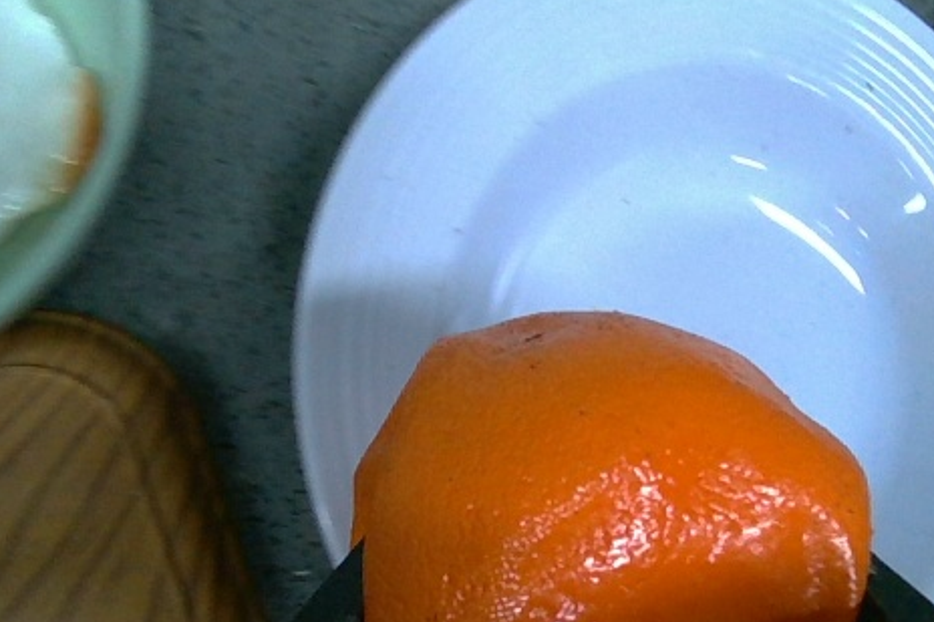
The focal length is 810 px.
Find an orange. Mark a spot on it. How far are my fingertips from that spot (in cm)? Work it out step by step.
Where the fingertips would meet: at (609, 554), depth ≈ 10.2 cm
Orange: at (616, 538), depth ≈ 7.5 cm
Ahead = object depth − fingertip depth = 7.5 − 10.2 = -2.7 cm
Right of the fingertips ≈ -0.2 cm
Down from the fingertips ≈ -0.6 cm
Straight-line distance = √(ahead² + right² + down²) = √((-2.7)² + (-0.2)² + (-0.6)²) = 2.8 cm
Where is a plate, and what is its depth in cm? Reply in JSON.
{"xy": [693, 129], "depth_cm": 20.8}
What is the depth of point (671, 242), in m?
0.21
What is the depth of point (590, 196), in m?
0.21
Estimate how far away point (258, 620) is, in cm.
18.0
